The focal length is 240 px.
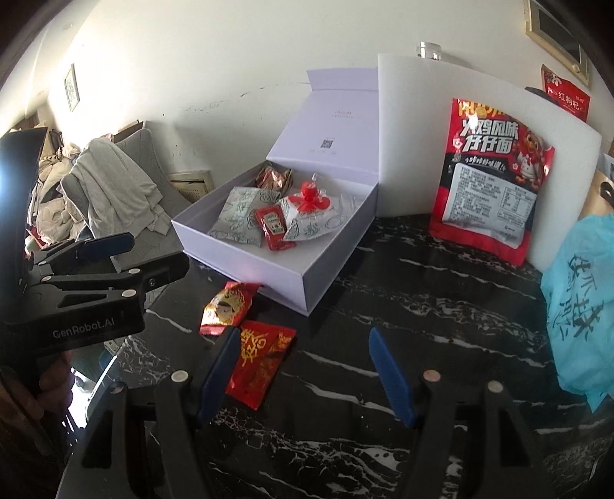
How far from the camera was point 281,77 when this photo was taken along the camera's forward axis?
50.1 centimetres

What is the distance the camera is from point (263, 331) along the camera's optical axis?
20.7 centimetres

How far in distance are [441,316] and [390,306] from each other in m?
0.059

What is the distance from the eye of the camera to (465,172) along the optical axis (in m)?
0.235

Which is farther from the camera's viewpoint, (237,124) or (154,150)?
(154,150)

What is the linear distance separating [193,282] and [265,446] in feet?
0.710

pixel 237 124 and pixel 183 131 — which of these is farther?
pixel 183 131

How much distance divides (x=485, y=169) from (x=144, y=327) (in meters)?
0.358

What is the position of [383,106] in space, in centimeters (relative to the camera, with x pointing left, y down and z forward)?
(-10.1, -20.4, 24.0)

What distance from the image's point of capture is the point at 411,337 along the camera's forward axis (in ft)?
0.671

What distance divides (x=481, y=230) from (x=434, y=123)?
6.30 inches

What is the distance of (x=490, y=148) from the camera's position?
194mm

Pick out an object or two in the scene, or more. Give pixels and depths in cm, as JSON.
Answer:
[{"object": "red packet", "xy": [261, 361], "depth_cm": 18.5}]

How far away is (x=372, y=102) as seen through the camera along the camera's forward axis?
36.2 centimetres

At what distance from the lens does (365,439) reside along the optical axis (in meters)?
0.145

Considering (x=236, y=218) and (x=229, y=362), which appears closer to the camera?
(x=229, y=362)

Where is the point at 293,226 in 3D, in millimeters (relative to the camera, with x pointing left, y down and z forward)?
(13, -48, 285)

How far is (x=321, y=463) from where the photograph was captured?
0.441ft
